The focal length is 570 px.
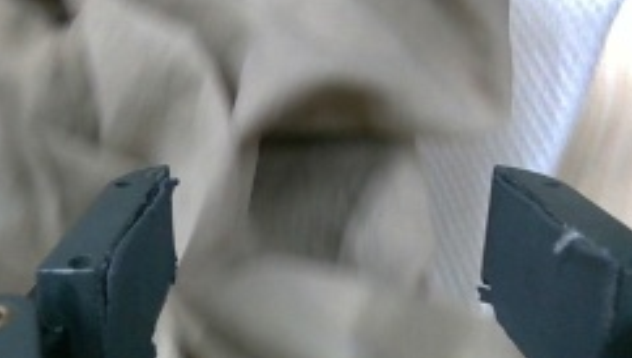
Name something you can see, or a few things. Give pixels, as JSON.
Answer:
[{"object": "beige cloth", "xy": [254, 116]}]

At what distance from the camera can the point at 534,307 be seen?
0.300 ft

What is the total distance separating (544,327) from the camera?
88 mm

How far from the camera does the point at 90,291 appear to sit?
0.069 metres

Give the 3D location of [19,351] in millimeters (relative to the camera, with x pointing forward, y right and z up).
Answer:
(59, -32, -18)

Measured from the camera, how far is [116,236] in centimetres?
7.7

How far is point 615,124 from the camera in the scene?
240 millimetres

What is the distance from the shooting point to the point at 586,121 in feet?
0.786

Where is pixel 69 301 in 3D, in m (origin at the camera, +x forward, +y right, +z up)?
(0.070, -0.031, -0.015)

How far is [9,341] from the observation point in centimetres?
6.1

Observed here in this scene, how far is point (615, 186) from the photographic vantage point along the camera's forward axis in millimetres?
223

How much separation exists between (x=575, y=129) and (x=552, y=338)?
0.173m
